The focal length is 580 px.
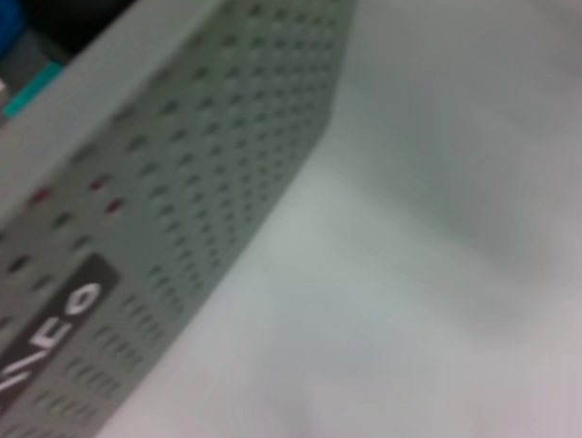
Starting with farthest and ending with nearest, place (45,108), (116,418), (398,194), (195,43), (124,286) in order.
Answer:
(398,194) → (116,418) → (124,286) → (195,43) → (45,108)

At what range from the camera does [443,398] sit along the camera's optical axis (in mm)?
220

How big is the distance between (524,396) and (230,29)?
0.584ft

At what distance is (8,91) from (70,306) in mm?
180

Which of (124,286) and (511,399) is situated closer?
(124,286)

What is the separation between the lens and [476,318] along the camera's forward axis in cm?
23.3

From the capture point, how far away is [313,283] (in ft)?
0.774

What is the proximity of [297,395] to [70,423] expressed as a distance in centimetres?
8.4

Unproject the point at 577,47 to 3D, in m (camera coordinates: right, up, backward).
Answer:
(0.141, 0.084, -0.291)

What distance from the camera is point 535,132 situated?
10.61 inches

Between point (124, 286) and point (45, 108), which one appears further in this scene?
point (124, 286)

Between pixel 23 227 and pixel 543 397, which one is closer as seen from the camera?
pixel 23 227

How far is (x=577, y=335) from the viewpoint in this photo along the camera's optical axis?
232 millimetres

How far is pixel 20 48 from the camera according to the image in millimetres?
275

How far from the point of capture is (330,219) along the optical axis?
0.814 ft

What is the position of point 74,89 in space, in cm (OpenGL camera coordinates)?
(-3.1, 1.9, -8.4)

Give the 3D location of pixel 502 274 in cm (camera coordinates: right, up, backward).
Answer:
(8.7, -2.3, -24.1)

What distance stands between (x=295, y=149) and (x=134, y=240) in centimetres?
10.1

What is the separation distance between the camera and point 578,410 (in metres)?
0.220

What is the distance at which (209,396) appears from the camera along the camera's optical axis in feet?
0.712

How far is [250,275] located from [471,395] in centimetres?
9.6

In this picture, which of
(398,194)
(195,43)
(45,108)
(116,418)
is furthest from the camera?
(398,194)

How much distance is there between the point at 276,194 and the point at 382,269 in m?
0.054
